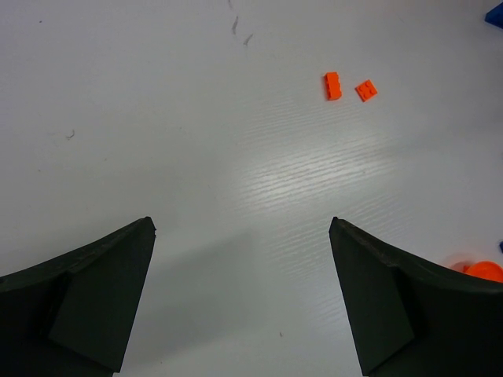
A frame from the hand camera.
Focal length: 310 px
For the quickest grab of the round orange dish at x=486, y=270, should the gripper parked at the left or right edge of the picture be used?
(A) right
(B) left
A
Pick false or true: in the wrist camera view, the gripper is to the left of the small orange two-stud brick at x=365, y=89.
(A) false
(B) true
B
